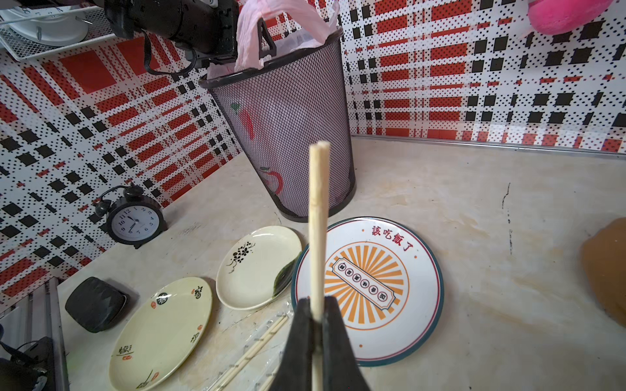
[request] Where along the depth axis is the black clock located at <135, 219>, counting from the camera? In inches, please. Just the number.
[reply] 20.4
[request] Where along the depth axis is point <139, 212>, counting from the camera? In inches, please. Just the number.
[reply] 20.3
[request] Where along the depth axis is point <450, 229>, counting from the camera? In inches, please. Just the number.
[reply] 13.8
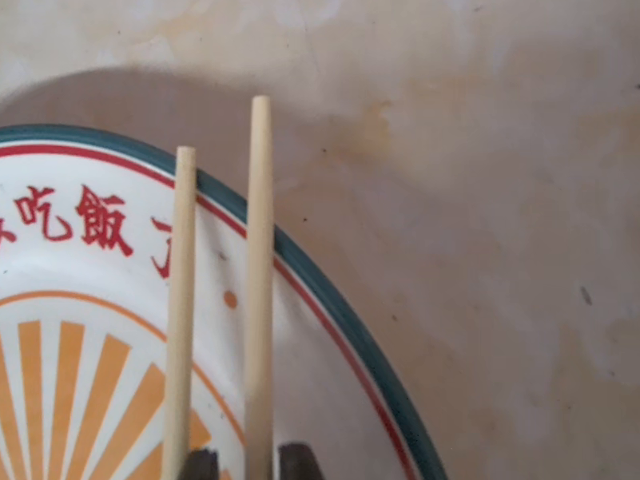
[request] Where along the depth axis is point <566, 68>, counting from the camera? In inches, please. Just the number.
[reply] 4.6
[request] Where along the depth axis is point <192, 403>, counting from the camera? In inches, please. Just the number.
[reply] 4.9
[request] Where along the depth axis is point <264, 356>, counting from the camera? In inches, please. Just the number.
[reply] 4.1
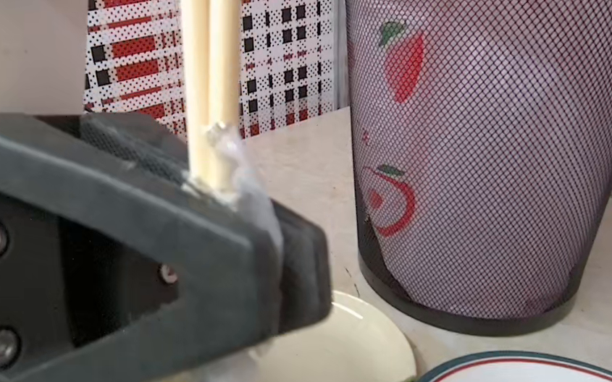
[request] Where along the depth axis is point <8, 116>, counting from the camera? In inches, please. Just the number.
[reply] 3.9
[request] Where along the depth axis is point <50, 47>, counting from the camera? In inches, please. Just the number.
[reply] 4.9
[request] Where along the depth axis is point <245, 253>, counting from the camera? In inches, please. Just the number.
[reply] 2.9
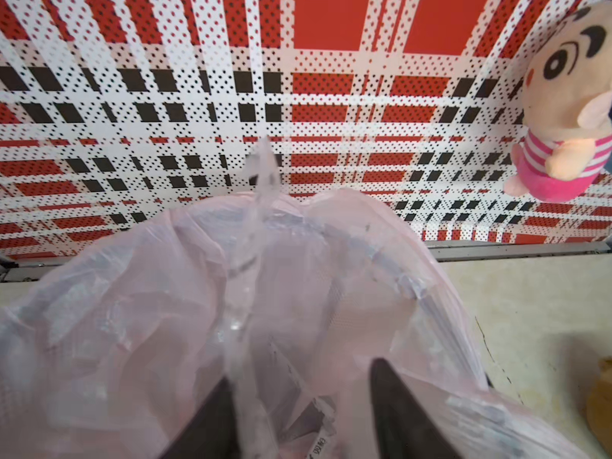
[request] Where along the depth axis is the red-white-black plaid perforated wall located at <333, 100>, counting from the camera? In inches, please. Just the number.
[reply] 11.7
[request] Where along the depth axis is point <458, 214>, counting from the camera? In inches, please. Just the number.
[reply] 19.2
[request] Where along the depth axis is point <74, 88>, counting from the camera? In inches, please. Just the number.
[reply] 10.2
